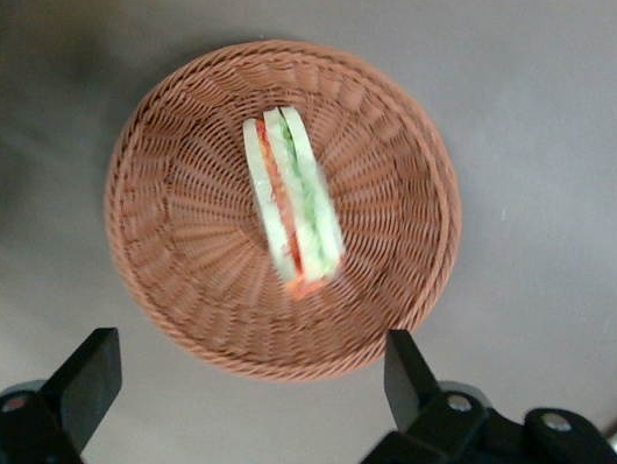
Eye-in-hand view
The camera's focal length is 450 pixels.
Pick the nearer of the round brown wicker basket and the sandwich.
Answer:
The sandwich is closer to the camera.
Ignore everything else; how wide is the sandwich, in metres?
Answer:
Something like 0.050 m.
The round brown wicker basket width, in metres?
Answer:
My estimate is 0.288 m.
